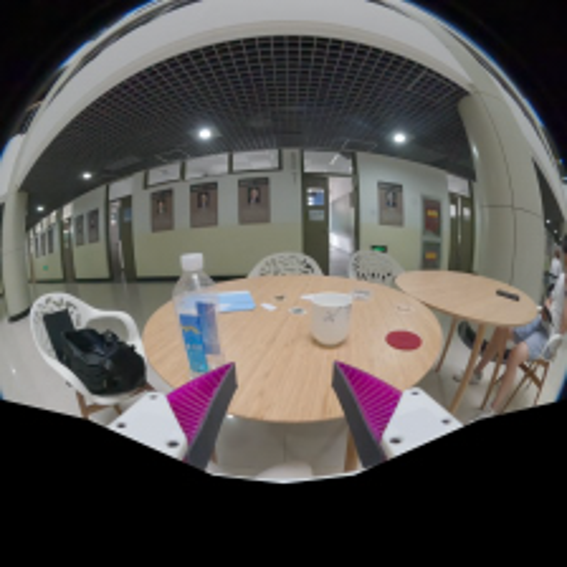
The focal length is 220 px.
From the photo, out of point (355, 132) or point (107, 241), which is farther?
point (107, 241)

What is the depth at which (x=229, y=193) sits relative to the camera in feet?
12.956

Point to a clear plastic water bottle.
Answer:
[196, 317]

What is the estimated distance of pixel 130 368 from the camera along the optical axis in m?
0.640

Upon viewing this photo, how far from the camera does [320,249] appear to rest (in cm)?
435.9

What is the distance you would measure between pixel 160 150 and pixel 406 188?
4772mm

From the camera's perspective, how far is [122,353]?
629mm

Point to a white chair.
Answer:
[46,353]

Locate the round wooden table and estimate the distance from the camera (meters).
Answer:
(284, 368), 0.389 meters

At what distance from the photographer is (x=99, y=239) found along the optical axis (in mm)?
4007

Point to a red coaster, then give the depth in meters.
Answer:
[403, 337], 0.466 meters

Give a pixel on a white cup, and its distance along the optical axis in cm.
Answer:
(330, 320), 42.9 cm

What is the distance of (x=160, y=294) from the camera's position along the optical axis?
350.5 centimetres

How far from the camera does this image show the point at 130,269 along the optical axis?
4.307 m

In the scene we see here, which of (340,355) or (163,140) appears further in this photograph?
(163,140)

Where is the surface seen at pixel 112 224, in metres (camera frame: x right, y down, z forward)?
(-4.115, -1.409, 3.962)

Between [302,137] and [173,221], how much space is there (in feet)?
9.798

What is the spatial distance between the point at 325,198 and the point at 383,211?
121.7cm

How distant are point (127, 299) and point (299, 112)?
3.997 m

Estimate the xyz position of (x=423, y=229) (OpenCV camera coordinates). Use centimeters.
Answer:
(305.7, -117.0, 403.2)

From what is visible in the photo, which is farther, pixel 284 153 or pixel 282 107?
pixel 284 153

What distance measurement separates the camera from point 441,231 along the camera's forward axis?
402.3cm
